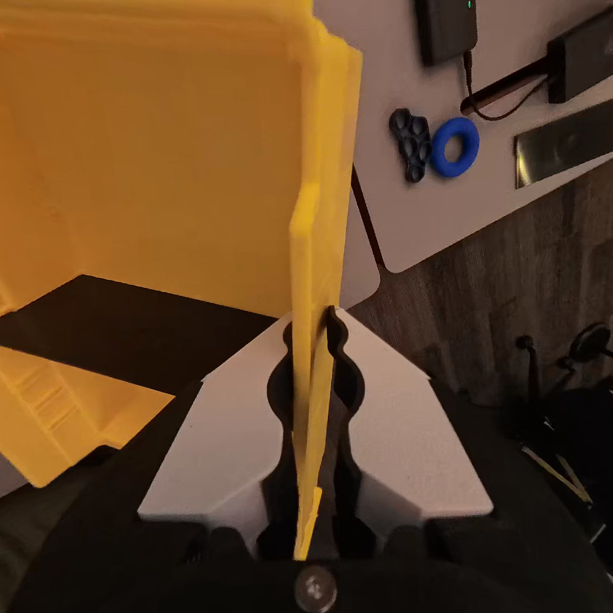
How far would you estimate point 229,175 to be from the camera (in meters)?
0.186

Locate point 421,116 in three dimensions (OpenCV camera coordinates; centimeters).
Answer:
(14.2, -22.5, 45.4)

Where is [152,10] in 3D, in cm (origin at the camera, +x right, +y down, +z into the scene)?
(-3.5, -6.7, 9.2)

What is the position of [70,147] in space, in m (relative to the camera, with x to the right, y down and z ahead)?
(-0.124, -0.082, 0.206)

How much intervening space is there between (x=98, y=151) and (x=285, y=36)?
15.6cm

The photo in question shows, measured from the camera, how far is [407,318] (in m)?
1.439

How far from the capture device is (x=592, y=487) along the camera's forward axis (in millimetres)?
1165

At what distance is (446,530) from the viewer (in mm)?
56

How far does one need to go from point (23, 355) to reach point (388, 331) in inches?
51.91

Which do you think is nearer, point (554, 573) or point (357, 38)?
point (554, 573)

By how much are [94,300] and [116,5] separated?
17.2 centimetres

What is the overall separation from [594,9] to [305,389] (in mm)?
626

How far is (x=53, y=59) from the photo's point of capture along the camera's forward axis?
0.184 meters

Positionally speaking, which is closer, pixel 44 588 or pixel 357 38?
pixel 44 588

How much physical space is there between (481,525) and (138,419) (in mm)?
289

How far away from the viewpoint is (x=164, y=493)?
64 mm

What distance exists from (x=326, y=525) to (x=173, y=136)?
2.037 ft

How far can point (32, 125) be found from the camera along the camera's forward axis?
0.206m

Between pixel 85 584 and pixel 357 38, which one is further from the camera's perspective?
pixel 357 38

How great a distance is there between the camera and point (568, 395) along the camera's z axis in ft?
4.418

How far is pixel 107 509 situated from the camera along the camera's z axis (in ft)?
0.204
